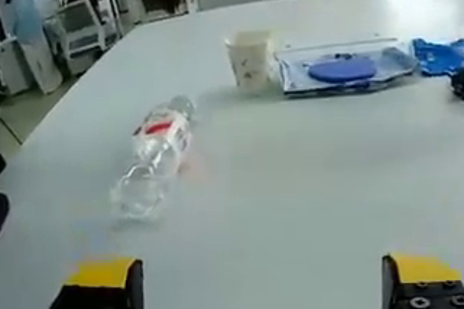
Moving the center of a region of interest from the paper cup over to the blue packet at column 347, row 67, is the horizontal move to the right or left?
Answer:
right
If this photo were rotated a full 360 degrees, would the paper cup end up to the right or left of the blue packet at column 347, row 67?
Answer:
left
